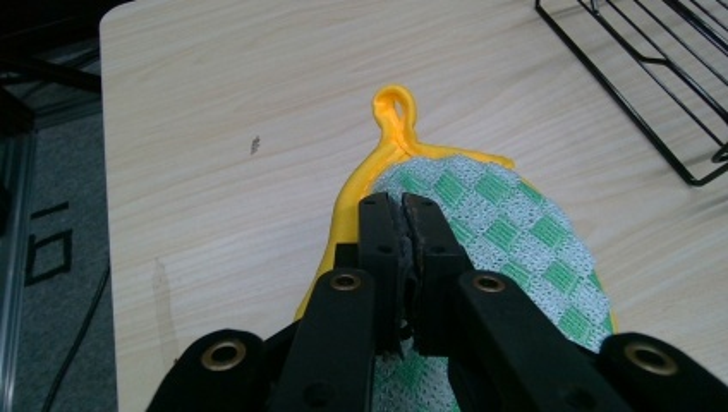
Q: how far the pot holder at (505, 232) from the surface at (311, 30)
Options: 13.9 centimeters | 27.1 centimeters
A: 27.1 centimeters
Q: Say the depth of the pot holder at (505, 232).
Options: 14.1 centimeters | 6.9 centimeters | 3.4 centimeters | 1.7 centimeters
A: 14.1 centimeters
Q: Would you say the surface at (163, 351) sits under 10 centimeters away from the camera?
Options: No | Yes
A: No
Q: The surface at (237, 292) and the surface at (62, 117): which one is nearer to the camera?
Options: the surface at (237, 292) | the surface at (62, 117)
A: the surface at (237, 292)
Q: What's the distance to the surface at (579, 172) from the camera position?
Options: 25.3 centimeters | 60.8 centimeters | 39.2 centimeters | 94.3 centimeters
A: 25.3 centimeters
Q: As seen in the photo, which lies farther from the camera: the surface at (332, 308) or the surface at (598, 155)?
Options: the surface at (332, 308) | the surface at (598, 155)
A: the surface at (598, 155)
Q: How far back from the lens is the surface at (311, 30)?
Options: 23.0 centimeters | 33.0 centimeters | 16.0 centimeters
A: 33.0 centimeters
